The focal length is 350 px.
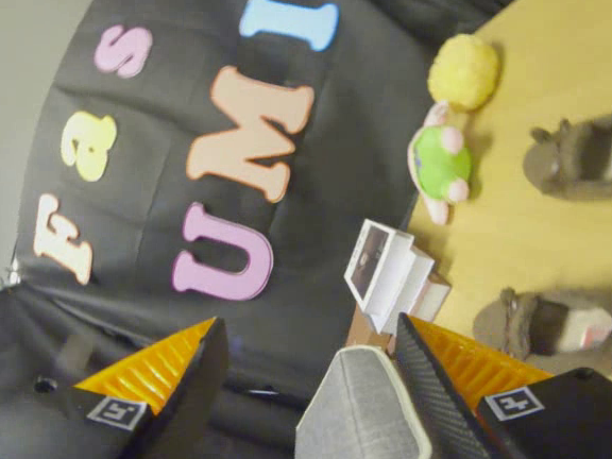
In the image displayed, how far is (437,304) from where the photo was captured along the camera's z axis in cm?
54.6

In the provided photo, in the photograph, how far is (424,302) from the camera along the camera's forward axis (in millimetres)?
549

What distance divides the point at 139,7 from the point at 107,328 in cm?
127.7

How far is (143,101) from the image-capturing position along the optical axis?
92.2 centimetres

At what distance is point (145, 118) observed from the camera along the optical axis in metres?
0.93

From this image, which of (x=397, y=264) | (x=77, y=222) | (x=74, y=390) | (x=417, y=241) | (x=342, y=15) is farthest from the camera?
(x=77, y=222)

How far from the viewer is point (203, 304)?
3.436ft

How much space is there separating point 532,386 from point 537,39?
0.60 metres

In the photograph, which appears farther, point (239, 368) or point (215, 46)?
point (239, 368)

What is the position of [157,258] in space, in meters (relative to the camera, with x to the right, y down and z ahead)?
(-0.460, 0.115, 1.019)

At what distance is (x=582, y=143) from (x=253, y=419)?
3.571 feet

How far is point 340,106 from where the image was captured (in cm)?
92.1

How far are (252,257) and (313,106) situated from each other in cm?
53.0

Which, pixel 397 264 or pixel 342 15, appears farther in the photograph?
pixel 342 15

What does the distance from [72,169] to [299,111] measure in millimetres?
788

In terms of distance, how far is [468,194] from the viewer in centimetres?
57.2

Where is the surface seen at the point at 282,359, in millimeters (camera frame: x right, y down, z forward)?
(-79, 493, 1071)

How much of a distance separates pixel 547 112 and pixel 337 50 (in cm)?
70.2

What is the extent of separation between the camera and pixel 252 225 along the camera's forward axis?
3.267ft

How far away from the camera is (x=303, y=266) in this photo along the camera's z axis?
3.341ft

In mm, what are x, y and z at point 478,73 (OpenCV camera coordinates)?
(309, -307, 504)

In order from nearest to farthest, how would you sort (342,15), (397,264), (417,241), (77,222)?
(397,264) → (417,241) → (342,15) → (77,222)

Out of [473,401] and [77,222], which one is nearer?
[473,401]
